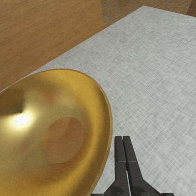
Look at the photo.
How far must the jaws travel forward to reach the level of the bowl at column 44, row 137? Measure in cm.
about 5.5 centimeters
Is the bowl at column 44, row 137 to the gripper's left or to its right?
left
